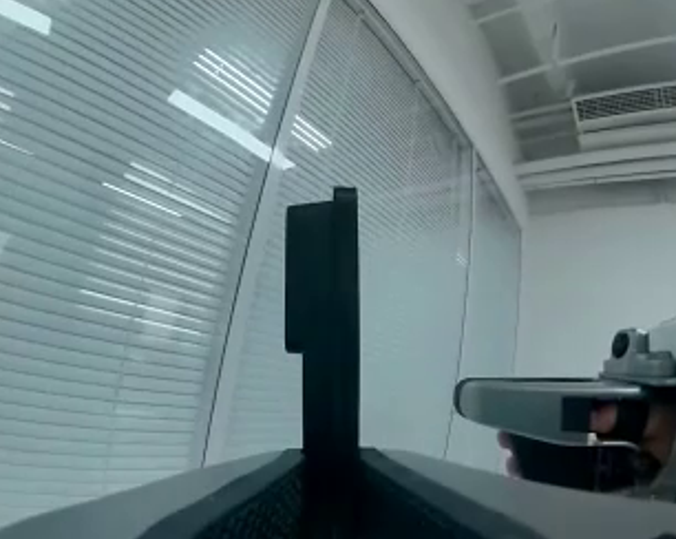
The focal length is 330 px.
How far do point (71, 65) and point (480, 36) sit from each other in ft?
8.121

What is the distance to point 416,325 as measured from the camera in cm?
109.8

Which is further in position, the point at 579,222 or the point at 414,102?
the point at 579,222

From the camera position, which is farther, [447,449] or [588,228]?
[588,228]

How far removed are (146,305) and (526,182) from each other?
2.677m

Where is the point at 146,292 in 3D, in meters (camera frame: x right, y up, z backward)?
(-0.310, -0.035, -0.493)

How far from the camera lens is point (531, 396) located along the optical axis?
0.503 ft

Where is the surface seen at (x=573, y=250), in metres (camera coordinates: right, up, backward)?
(1.744, 0.156, -2.206)

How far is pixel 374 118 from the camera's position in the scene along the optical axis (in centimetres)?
100.2

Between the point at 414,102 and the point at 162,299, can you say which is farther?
the point at 414,102

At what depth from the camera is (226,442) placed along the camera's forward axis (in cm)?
57.6

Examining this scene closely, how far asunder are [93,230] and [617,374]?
0.622m

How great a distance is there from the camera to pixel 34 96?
0.354 meters

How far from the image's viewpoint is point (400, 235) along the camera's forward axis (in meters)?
1.062

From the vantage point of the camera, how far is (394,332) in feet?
3.293

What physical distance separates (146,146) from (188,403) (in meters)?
0.452

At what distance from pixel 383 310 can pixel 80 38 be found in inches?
36.79

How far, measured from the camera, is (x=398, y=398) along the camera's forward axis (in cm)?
101.1

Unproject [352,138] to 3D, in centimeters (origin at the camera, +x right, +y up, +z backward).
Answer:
(4.2, 37.2, -91.2)

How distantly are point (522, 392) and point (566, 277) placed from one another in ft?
8.318

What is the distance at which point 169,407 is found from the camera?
506mm

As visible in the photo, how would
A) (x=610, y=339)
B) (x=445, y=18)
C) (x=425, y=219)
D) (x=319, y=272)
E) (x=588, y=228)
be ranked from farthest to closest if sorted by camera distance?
1. (x=588, y=228)
2. (x=610, y=339)
3. (x=445, y=18)
4. (x=425, y=219)
5. (x=319, y=272)

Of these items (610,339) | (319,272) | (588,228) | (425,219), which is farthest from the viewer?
(588,228)
